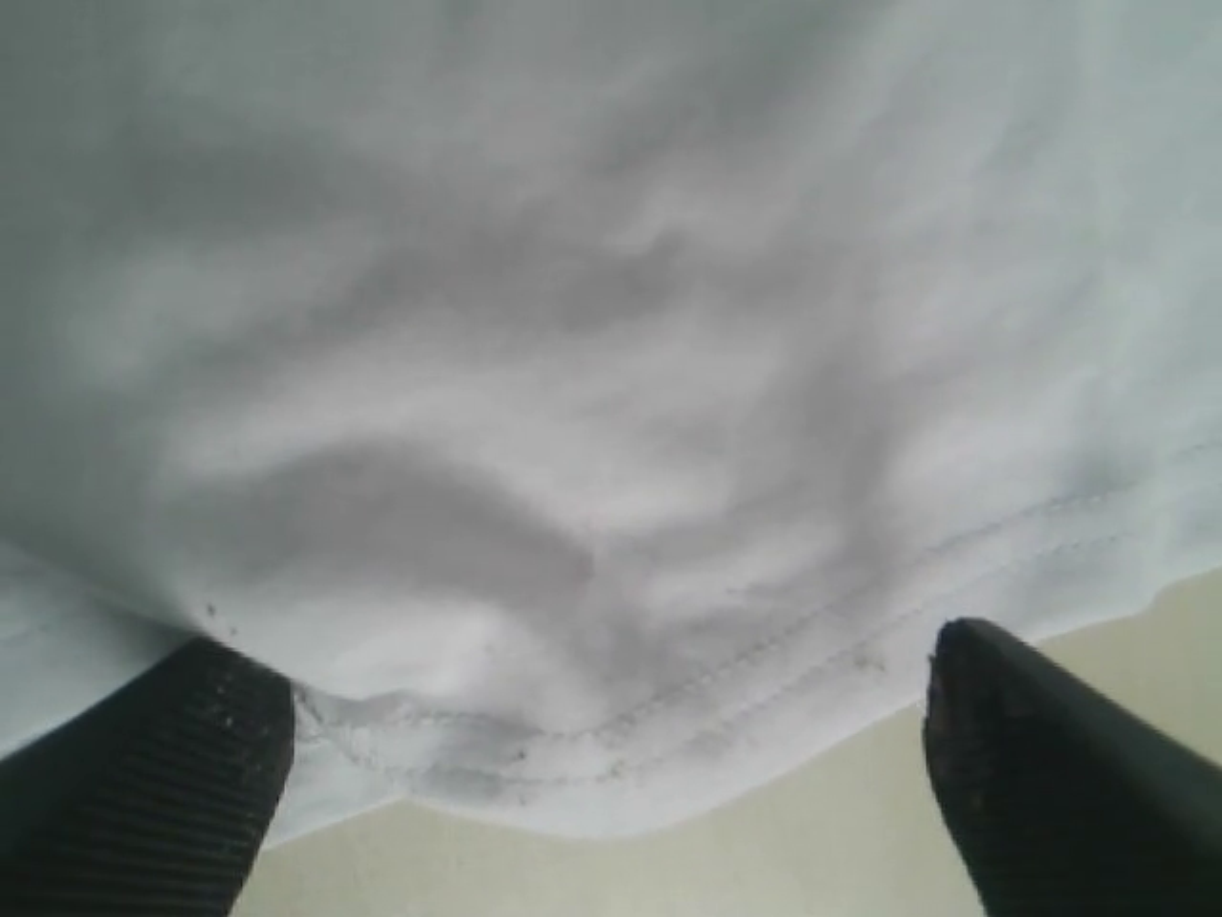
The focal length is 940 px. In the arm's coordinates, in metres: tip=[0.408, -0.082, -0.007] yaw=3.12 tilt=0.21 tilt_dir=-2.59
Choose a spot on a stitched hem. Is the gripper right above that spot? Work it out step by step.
Stitched hem: at (766, 669)
Going straight down, the gripper lands at: (590, 637)
Offset right in the image: about 0.026 m
Offset up in the image: about -0.006 m
Image right, in the arm's axes = (cos(yaw), sin(yaw)) = (cos(3.12), sin(3.12)) = (-1.000, 0.022)
Image up, in the arm's axes = (-sin(yaw), cos(yaw)) = (-0.022, -1.000)
Move = offset right * image right + offset up * image up = 0.026 * (-1.000, 0.022) + (-0.006) * (-0.022, -1.000) = (-0.026, 0.007) m
Goal = tip + move = (0.408, -0.082) + (-0.026, 0.007) = (0.382, -0.075) m
Distance to move = sqrt((-0.026)^2 + 0.007^2) = 0.027 m
Lined up (within 0.02 m)? 0.027 >= 0.02, so no
